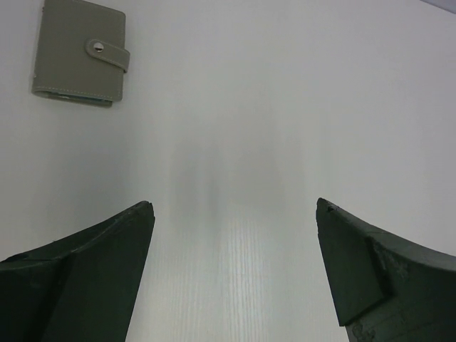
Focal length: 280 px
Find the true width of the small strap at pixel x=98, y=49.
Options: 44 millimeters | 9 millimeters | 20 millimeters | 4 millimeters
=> 20 millimeters
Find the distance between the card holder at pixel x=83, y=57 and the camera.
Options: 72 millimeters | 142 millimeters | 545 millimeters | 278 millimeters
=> 278 millimeters
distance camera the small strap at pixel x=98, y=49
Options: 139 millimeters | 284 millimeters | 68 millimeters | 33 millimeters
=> 284 millimeters
